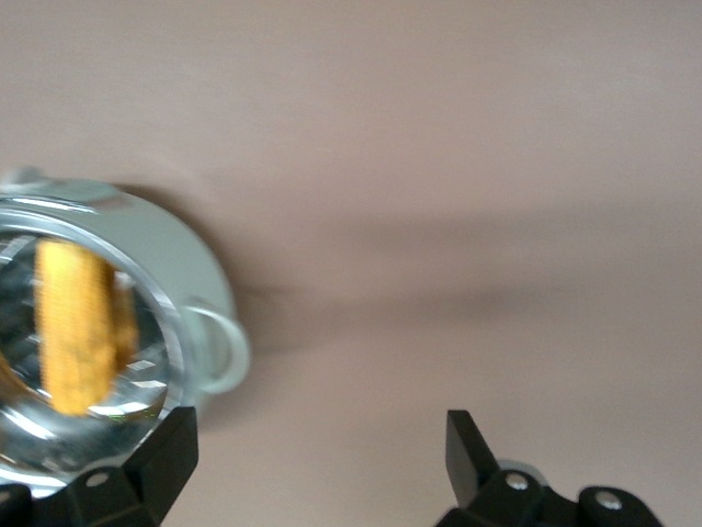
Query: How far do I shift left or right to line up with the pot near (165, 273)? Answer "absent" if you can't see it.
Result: left by 12.7 centimetres
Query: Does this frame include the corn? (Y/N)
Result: Y
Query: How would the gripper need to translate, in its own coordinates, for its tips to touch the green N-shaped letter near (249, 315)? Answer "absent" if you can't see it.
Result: absent
